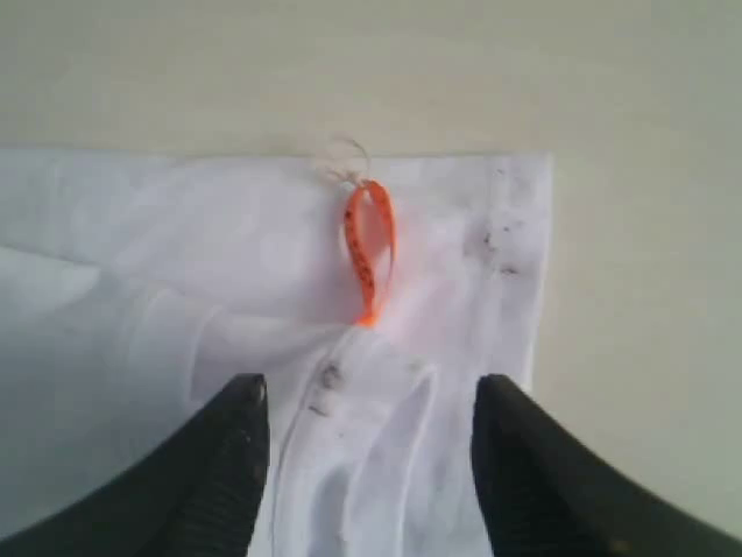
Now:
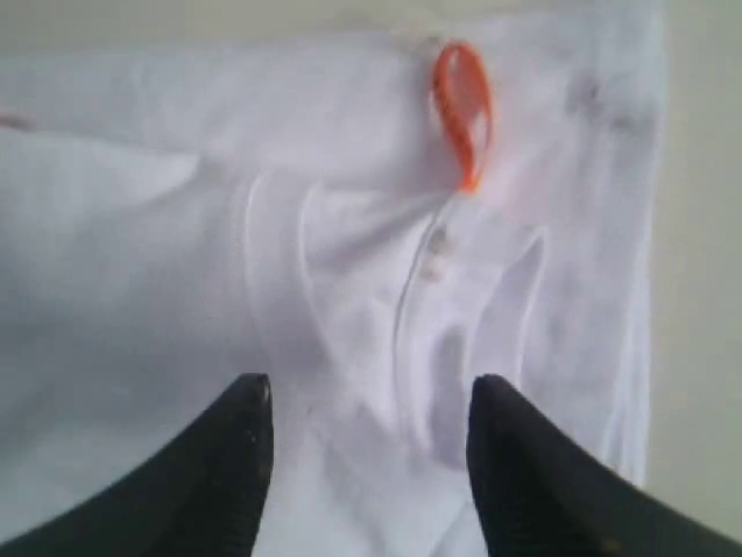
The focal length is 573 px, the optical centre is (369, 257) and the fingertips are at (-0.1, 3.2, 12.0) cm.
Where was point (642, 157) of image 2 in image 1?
[528, 301]
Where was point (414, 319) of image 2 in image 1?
[299, 455]
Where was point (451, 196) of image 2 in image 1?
[348, 329]
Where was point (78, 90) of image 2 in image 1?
out of view
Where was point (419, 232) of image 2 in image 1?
[313, 364]
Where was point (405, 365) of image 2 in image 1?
[287, 507]
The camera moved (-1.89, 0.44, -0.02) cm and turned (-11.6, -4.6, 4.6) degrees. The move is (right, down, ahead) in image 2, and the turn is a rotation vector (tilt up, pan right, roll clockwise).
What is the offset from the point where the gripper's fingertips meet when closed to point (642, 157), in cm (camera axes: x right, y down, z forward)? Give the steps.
In image 1: (528, 301)
Lens distortion: small
With the camera's turn undone = (528, 301) rotated by (11.6, 4.6, -4.6) degrees = (579, 169)
Shift in x = 579 - 642 = -63 px
Pixels from centre = 579 - 369 = 210 px
Depth = (focal length * move right - pixels from centre * move ahead) / shift = (573 * (-1.89) - 210 * (-0.02)) / (-63) = (-1082.97 - (-4.2)) / (-63) = -1078.77 / (-63) = 17.1 cm
Right of the camera: about 8.0 cm
Down from the camera: about -2.9 cm
From the fingertips = (right, down, depth) - fingertips = (8.0, -2.9, 17.1) - (-0.1, 3.2, 12.0) = (8.1, -6.1, 5.1) cm
Would the fingertips close on that exact spot? no
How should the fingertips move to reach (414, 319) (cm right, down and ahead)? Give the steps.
In image 1: (299, 455)
Lens distortion: small
With the camera's turn undone = (299, 455) rotated by (11.6, 4.6, -4.6) degrees = (358, 334)
Shift in x = 358 - 414 = -56 px
Pixels from centre = 358 - 369 = -11 px
Depth = (focal length * move right - pixels from centre * move ahead) / shift = (573 * (-1.89) - (-11) * (-0.02)) / (-56) = (-1082.97 - 0.22) / (-56) = -1083.19 / (-56) = 19.3 cm
Right of the camera = (x - centre x) * depth / focal length = (414 - 369) * 19.3 / 573 = 1.5 cm
Down from the camera = (y - centre y) * depth / focal length = (319 - 257) * 19.3 / 573 = 2.1 cm
From the fingertips = (right, down, depth) - fingertips = (1.5, 2.1, 19.3) - (-0.1, 3.2, 12.0) = (1.6, -1.1, 7.3) cm
Would the fingertips close on that exact spot? no
